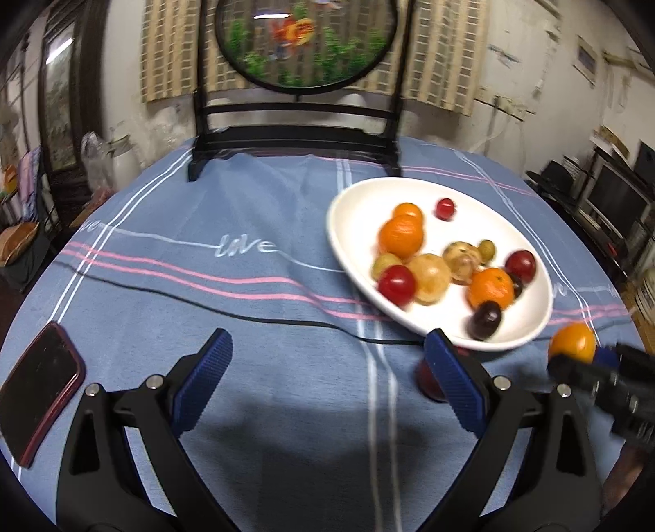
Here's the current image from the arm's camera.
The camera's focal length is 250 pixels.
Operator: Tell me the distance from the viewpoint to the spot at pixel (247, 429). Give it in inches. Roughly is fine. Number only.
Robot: 5
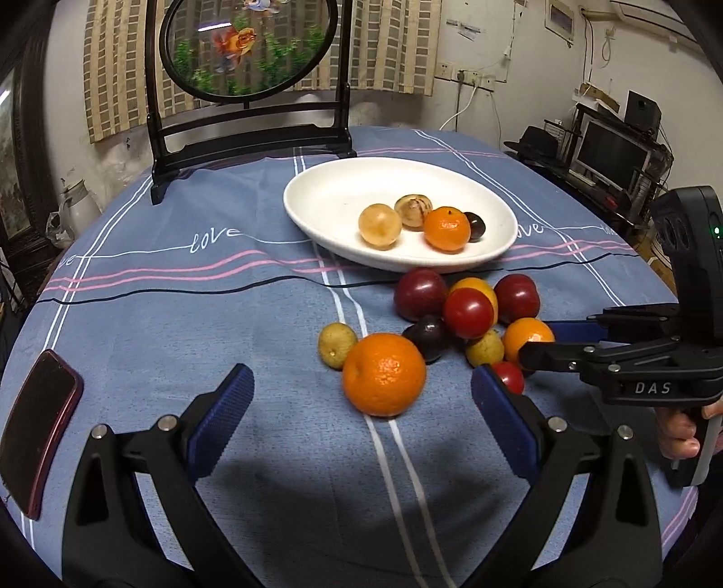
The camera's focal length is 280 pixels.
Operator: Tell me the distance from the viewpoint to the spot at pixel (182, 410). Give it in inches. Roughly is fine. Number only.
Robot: 5
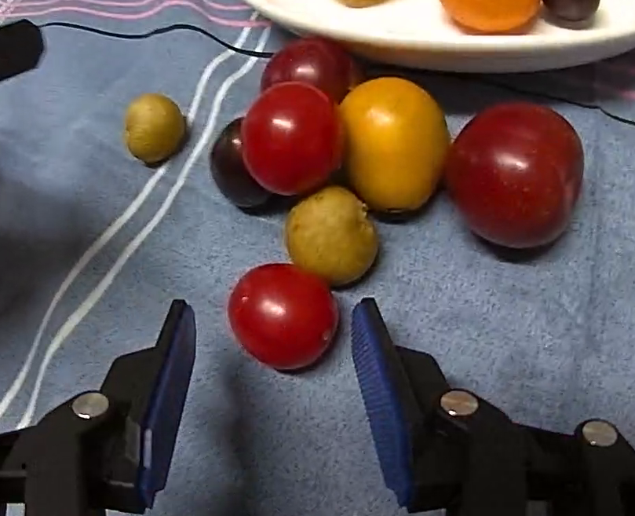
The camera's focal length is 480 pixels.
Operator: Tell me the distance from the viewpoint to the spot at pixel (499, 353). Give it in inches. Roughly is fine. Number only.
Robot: 5
